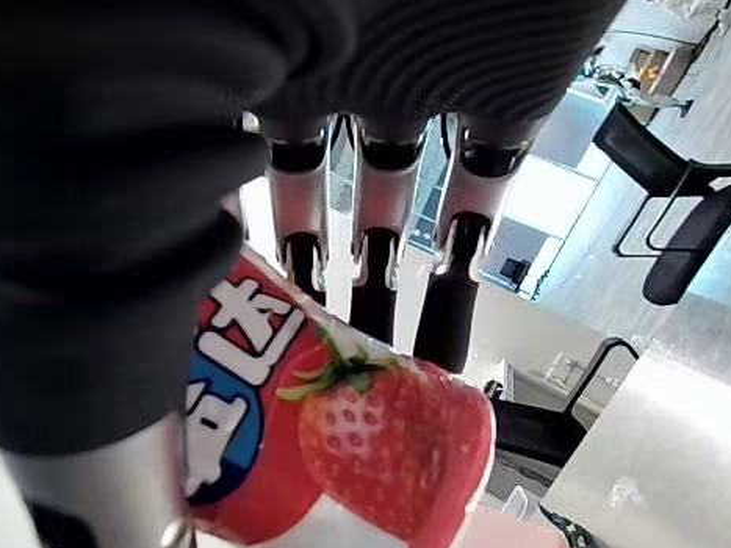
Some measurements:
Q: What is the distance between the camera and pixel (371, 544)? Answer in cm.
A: 8.0 cm
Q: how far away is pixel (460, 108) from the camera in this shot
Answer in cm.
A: 10.1 cm
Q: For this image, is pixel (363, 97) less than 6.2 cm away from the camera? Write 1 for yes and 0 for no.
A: 0
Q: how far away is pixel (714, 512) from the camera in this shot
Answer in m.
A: 0.297 m
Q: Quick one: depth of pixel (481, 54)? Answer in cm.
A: 8.5 cm
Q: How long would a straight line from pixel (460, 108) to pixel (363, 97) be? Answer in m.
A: 0.020 m
